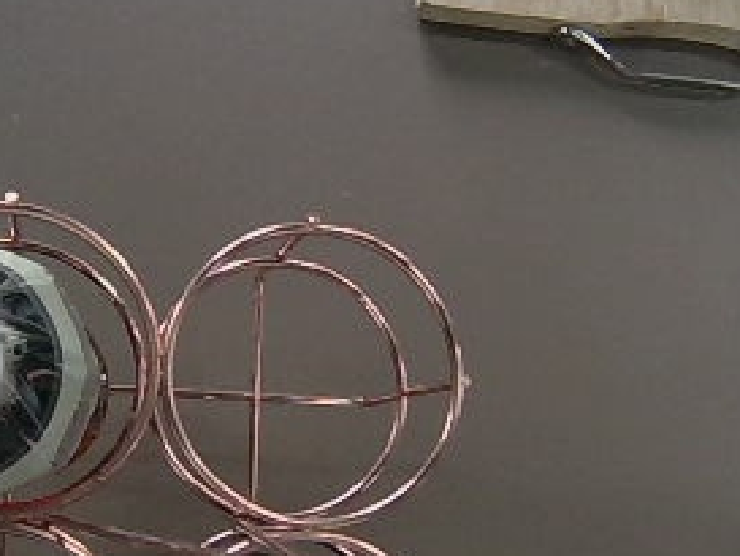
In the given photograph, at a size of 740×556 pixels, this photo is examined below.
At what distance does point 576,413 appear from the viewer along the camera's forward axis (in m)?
0.513

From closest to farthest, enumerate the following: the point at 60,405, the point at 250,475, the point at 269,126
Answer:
the point at 60,405
the point at 250,475
the point at 269,126

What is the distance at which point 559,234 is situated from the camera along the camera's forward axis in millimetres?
528

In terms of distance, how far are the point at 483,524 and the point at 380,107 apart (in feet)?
0.574

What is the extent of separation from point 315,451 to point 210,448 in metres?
0.042

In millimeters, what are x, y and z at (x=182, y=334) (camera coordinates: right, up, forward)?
(-74, -23, 498)

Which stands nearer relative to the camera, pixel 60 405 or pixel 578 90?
pixel 60 405

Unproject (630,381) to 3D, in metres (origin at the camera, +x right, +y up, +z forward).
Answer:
(0.104, -0.042, 0.519)

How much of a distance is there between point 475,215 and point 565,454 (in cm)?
10.3

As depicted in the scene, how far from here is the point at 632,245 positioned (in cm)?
53.1

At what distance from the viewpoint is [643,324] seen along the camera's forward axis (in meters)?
0.525

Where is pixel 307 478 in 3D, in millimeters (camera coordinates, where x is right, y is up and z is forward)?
(-24, -79, 493)

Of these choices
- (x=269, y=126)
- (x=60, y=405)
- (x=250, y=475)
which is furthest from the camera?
(x=269, y=126)

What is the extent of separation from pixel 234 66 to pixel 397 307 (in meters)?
0.121

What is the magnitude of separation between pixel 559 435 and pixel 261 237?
0.468ft

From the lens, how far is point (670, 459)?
515 mm

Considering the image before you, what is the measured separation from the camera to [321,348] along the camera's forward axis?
504 mm

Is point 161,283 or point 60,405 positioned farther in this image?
point 161,283

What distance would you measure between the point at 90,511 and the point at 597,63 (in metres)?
0.279

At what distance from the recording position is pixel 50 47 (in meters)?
0.515

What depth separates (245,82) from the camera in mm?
523

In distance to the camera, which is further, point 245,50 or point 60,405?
point 245,50

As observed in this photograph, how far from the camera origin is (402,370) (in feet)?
1.650
